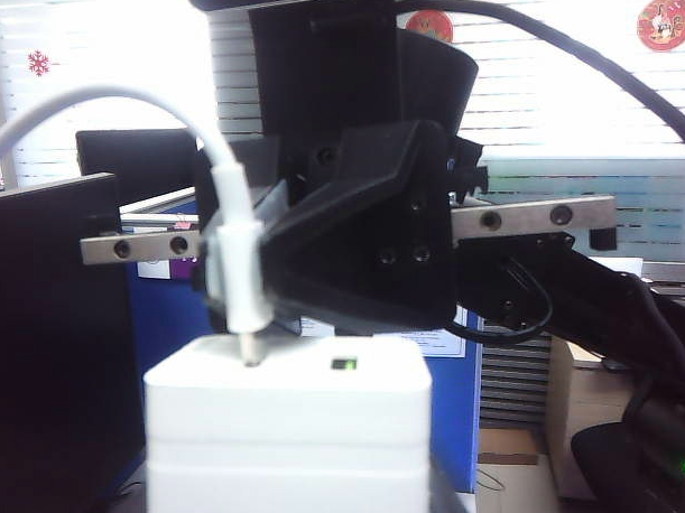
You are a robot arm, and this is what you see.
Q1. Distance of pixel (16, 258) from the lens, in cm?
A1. 44.9 cm

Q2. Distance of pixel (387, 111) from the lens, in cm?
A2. 17.8 cm

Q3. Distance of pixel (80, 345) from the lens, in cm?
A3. 52.9 cm

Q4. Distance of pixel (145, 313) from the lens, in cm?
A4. 85.8 cm

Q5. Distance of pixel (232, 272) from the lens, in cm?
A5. 9.2 cm

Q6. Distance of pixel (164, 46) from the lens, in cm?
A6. 193.4 cm

